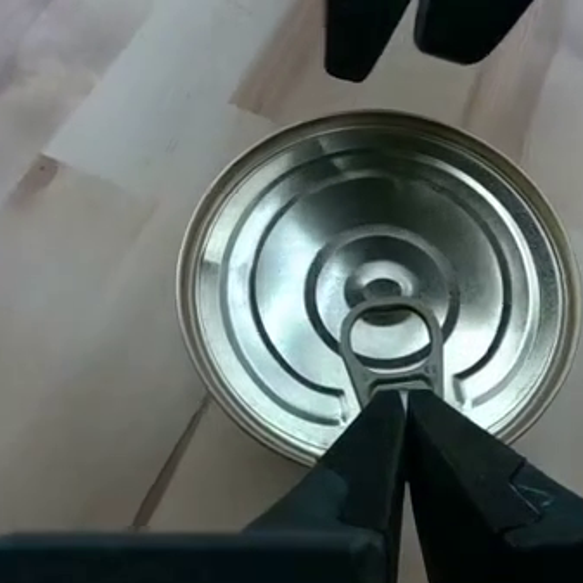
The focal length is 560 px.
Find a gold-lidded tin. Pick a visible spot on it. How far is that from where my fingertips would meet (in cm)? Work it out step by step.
Where the fingertips would meet: pixel (406, 414), depth ≈ 11.0 cm
Gold-lidded tin: pixel (371, 208), depth ≈ 11.9 cm
Forward = object depth − fingertip depth = 11.9 − 11.0 = 0.9 cm
Right of the fingertips ≈ -0.7 cm
Down from the fingertips ≈ -4.2 cm
Distance = √(forward² + right² + down²) = √(0.9² + (-0.7)² + (-4.2)²) = 4.4 cm
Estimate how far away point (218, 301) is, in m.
0.115
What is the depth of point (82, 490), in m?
0.125
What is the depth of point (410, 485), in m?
0.093
